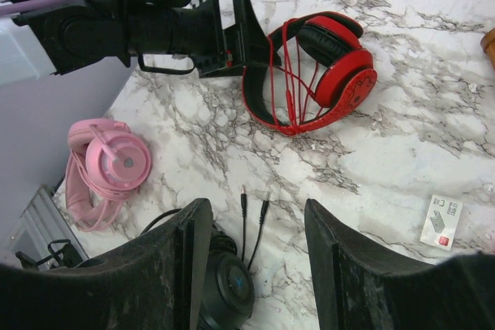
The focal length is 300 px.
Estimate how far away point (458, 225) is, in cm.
32.7
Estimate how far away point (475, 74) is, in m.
0.359
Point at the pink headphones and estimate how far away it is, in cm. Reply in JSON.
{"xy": [108, 165], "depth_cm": 47.7}
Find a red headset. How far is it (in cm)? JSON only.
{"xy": [327, 34], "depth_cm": 36.8}
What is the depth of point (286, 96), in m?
0.435
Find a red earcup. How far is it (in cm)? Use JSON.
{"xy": [356, 61], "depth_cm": 34.6}
